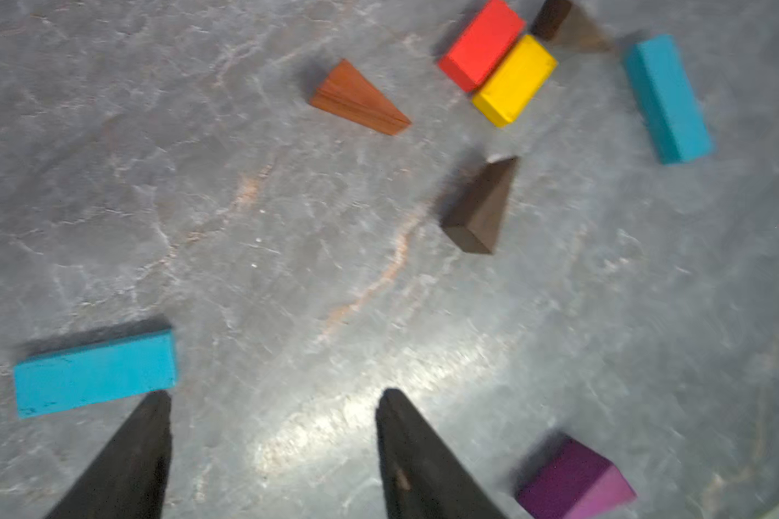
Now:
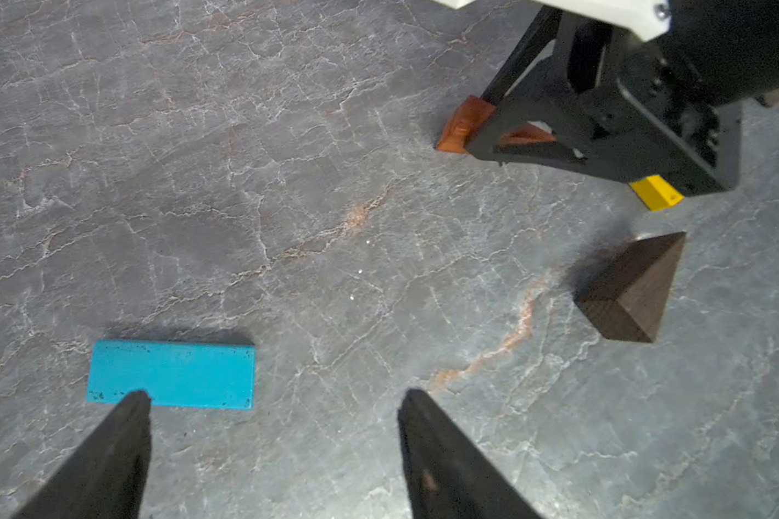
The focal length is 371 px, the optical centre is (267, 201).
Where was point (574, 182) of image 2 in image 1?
[438, 118]
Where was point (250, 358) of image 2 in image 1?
[169, 341]
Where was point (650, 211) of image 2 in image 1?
[499, 132]
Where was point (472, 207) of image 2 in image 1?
[352, 159]
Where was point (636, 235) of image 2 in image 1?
[488, 158]
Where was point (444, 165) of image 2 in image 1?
[324, 123]
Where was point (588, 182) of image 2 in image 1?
[450, 116]
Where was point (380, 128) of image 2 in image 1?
[260, 95]
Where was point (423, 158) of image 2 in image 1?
[304, 119]
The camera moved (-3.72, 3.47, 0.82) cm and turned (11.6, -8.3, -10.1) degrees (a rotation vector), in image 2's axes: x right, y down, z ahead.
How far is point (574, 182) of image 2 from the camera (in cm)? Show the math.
Match in image 1: (438, 118)
Lens distortion: small
With the camera's turn undone = (438, 118) rotated by (-11.6, 8.3, 10.1) degrees = (511, 229)
Parallax in x = 511 − 574 = -63 px
Pixels from centre = 511 − 267 = 244 px
Depth = (focal length × move right − pixels from centre × move ahead) ÷ parallax = (371 × (-3.72) − 244 × 0.82) ÷ (-63) = (-1380.12 − 200.08) ÷ (-63) = -1580.2 ÷ (-63) = 25.1 cm
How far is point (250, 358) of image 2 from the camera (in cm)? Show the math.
Match in image 1: (169, 341)
Lens distortion: small, but non-square pixels can throw off triangulation
Depth by eye ≈ 20.3 cm
